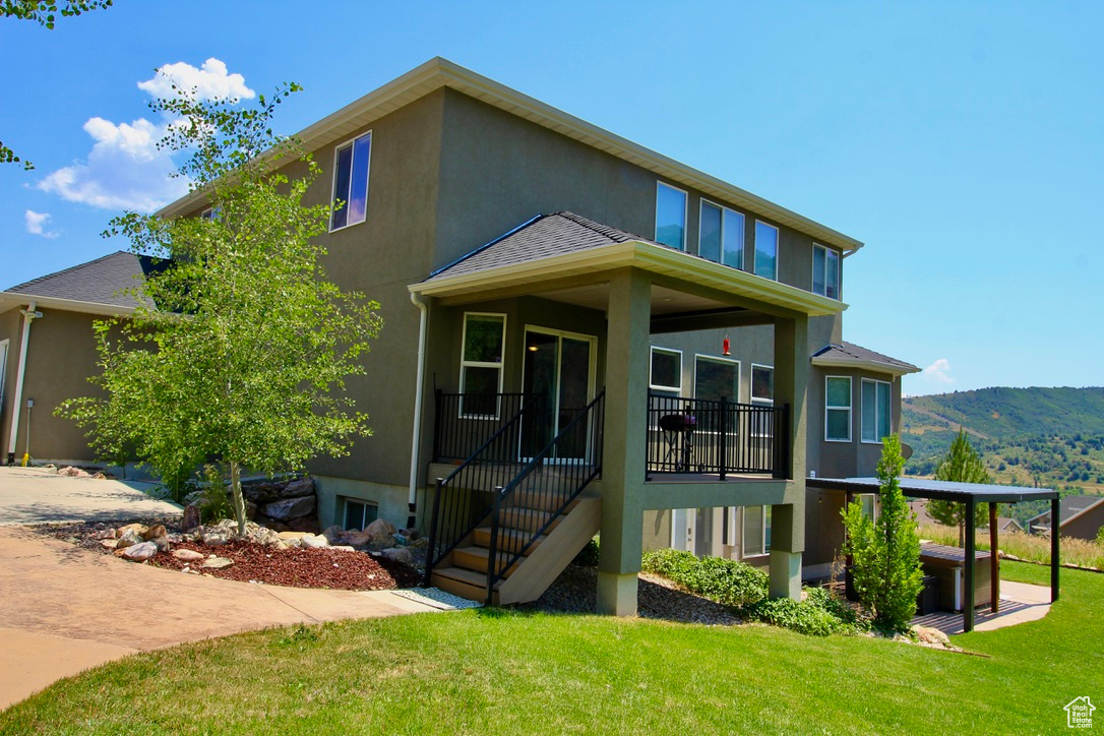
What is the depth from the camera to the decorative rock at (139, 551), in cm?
767.2
